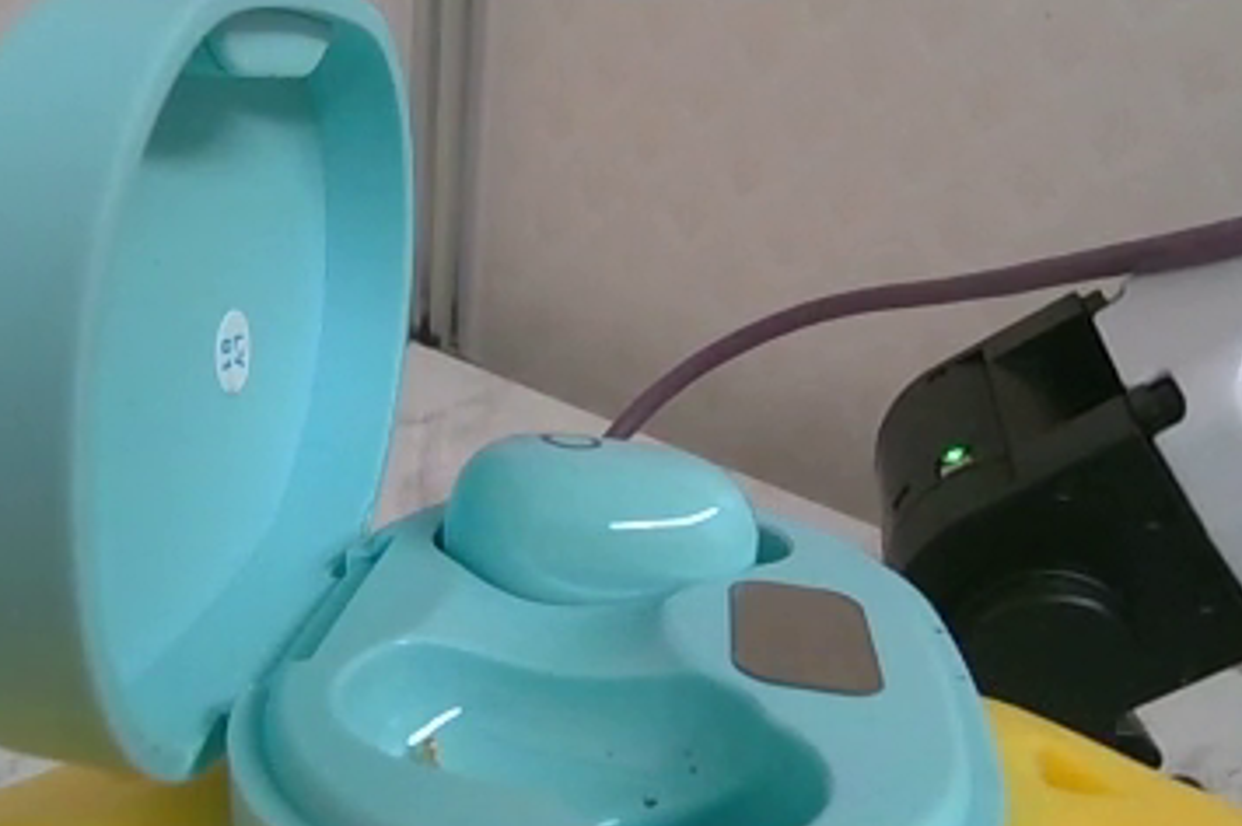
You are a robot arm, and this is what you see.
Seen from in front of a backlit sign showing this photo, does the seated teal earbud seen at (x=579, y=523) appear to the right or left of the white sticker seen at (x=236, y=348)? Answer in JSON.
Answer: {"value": "right"}
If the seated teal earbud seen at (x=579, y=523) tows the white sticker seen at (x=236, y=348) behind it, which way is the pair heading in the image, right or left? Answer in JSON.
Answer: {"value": "right"}
